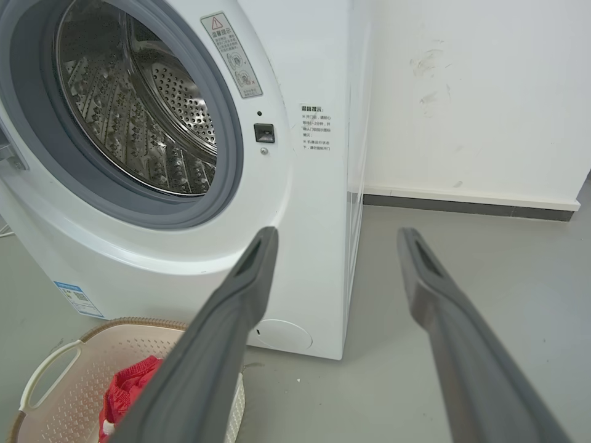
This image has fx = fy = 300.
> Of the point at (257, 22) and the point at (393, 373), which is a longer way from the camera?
point at (393, 373)
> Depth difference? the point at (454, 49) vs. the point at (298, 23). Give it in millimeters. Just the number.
455
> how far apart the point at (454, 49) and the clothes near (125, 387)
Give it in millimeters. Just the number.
1004
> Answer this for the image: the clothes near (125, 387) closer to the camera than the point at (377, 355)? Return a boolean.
true
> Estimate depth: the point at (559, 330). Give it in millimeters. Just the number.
612
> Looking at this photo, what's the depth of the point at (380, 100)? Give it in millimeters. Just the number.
847
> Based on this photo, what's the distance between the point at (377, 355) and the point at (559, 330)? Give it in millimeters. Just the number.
426
